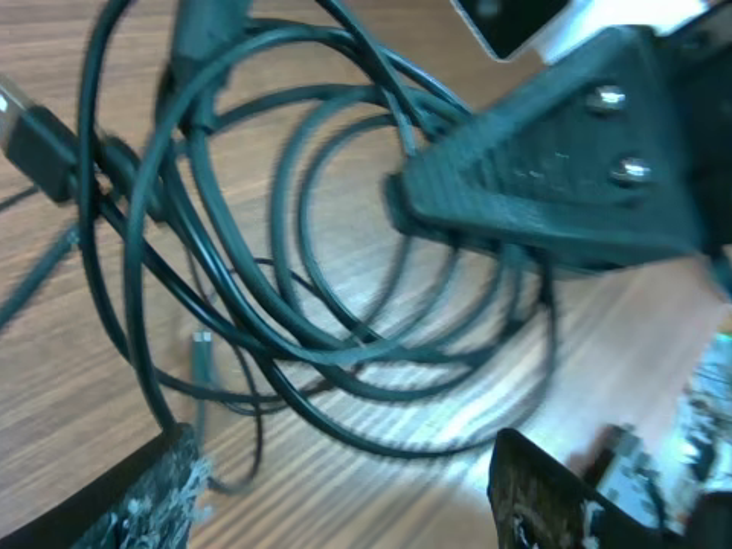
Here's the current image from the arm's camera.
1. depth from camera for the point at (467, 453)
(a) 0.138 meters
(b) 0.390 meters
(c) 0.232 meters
b
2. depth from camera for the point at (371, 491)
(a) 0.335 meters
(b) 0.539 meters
a
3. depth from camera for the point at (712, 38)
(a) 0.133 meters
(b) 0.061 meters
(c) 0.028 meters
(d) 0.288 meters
a
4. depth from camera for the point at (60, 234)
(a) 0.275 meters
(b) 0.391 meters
a
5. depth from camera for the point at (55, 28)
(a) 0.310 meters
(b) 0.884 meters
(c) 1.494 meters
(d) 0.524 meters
a
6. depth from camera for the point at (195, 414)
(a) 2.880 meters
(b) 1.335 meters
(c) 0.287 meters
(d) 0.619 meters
c
